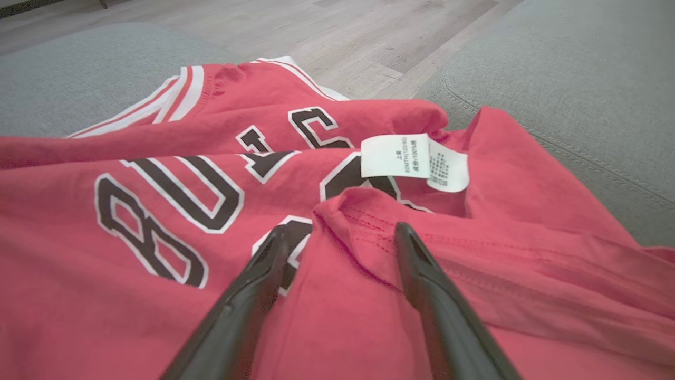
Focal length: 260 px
the white label at (394,153) major axis length = 3.4cm.
deeper object, the garment at (144,206) vs the white label at (394,153) = The white label.
